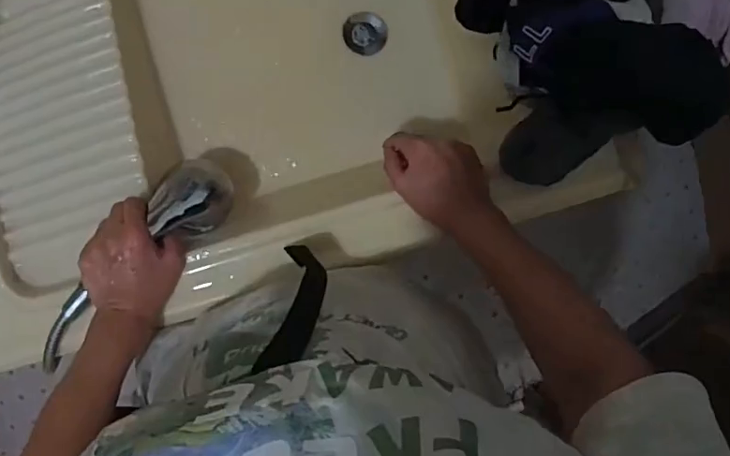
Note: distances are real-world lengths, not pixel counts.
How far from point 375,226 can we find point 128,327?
0.258 metres

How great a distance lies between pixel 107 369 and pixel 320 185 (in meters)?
0.385

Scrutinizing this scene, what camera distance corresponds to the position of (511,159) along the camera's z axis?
1.801 feet

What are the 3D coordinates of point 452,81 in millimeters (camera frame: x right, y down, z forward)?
(121, -199, 759)

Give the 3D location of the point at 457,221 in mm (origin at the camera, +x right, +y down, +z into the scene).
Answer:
(83, -6, 515)

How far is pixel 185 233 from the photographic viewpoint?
577 mm

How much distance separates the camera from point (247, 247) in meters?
0.573

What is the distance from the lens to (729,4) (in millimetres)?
617

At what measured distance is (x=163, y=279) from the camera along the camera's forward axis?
529 mm

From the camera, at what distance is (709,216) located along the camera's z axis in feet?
4.427

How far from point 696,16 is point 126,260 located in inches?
29.67

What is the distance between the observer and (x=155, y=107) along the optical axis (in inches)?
27.35

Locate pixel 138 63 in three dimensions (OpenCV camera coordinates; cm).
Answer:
(-28.7, -21.6, 68.2)

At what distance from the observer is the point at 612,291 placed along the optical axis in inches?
55.73

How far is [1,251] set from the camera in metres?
0.540
